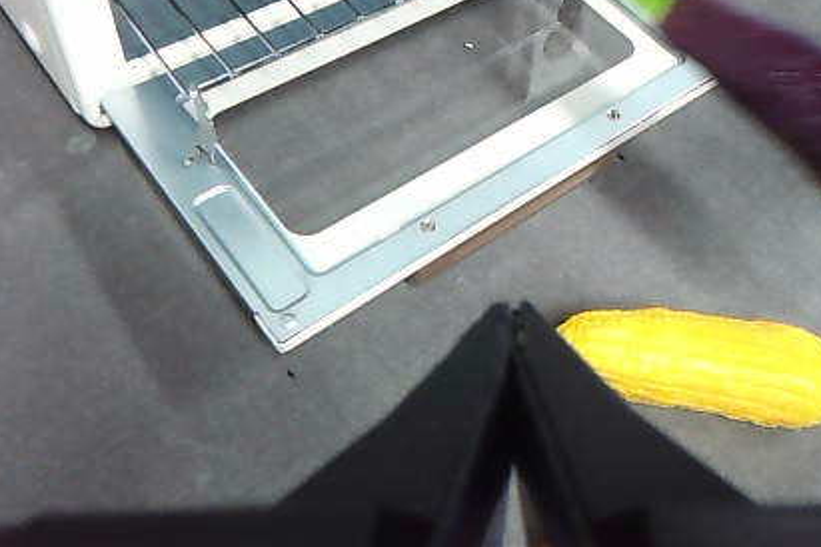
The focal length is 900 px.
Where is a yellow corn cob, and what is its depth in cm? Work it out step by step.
Location: (768, 374)
Opposite edges: (693, 409), (708, 316)
Size in pixels = √((708 - 693)² + (409 - 316)²) = 94 px
True size ≈ 4.2 cm
Depth = focal length · true size / size in pixels = 900 · 4.2 / 94 = 40.2 cm
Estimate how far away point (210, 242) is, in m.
0.393
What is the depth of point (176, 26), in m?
0.492
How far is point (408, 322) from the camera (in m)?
0.435
